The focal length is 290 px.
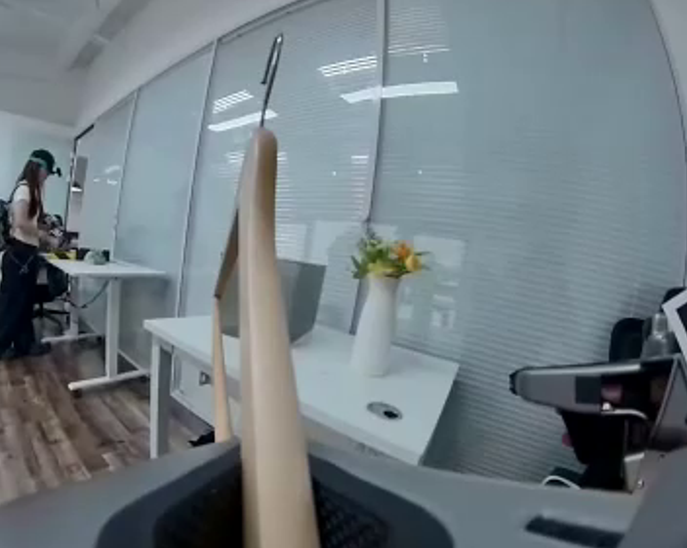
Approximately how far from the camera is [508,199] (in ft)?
3.131

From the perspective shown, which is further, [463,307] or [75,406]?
[75,406]

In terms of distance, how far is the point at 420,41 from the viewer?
107.2 cm

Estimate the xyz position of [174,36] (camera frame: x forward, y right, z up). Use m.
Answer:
(1.796, -1.233, 2.012)

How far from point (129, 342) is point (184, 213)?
121.3 centimetres

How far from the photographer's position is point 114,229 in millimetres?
2070

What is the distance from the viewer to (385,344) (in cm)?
71.0

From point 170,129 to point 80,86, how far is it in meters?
3.195

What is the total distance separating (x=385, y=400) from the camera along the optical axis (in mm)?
566

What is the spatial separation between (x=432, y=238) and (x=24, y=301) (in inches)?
105.28

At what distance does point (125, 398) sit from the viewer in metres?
1.412

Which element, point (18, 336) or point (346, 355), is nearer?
point (346, 355)

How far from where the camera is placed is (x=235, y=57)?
151.0cm

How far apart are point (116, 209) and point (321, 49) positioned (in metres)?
2.123

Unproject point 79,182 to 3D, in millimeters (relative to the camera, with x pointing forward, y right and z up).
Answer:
(2818, -3382, 1325)

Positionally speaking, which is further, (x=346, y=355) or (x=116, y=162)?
(x=116, y=162)

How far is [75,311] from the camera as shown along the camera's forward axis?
1867 mm

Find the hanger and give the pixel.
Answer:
(262,293)
